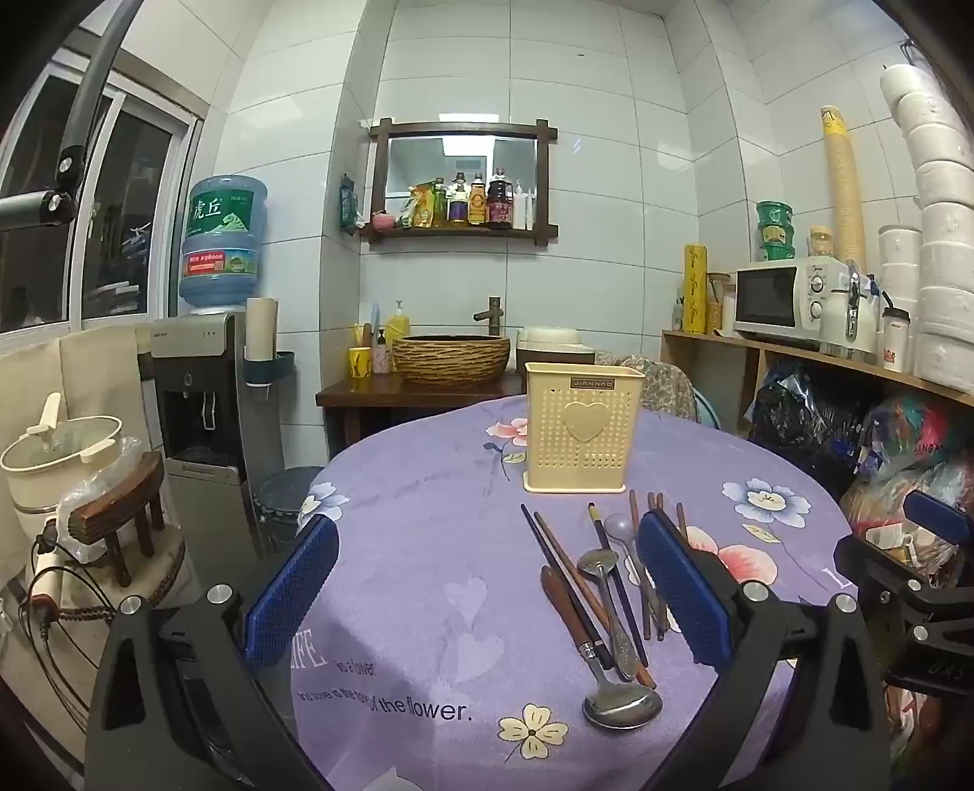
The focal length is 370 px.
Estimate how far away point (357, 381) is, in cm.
119.6
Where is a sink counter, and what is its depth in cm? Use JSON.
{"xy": [426, 392], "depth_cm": 105.0}
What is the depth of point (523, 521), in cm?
38.9
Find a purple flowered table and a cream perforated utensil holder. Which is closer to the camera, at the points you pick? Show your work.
Purple flowered table: pixel (427, 548), depth ≈ 33.5 cm
Cream perforated utensil holder: pixel (577, 429), depth ≈ 43.3 cm
Comparison: 33.5 < 43.3
Closer to the camera: purple flowered table
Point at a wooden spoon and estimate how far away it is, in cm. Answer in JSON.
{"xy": [557, 594], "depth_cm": 26.5}
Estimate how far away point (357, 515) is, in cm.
38.2
